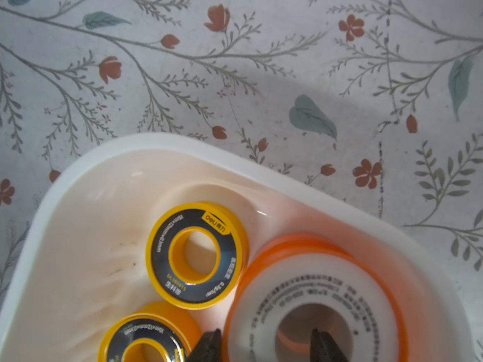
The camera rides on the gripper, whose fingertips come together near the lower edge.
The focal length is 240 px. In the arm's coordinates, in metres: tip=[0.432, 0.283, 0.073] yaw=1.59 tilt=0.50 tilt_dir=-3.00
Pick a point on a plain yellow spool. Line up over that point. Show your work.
Plain yellow spool: pixel (187, 288)
Spot straight below the gripper: (266, 344)
Error right in the image ≈ -0.045 m
Error up in the image ≈ 0.011 m
Image right, in the arm's axes = (cos(yaw), sin(yaw)) = (cos(1.59), sin(1.59)) = (-0.019, 1.000)
Image up, in the arm's axes = (-sin(yaw), cos(yaw)) = (-1.000, -0.019)
Move = error right × image right + error up × image up = -0.045 × (-0.019, 1.000) + 0.011 × (-1.000, -0.019) = (-0.010, -0.045) m
New position = tip + move = (0.432, 0.283) + (-0.010, -0.045) = (0.422, 0.238) m
Length of the move = √((-0.010)² + (-0.045)²) = 0.046 m
Already lined up (within 0.02 m)? 0.046 ≥ 0.02, so no
